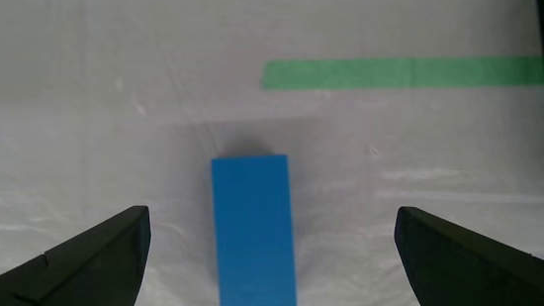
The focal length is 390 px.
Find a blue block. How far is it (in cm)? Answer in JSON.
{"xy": [250, 185], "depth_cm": 19.9}
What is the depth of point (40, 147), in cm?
23.3
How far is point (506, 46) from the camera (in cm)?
23.9
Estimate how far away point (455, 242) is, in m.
0.080
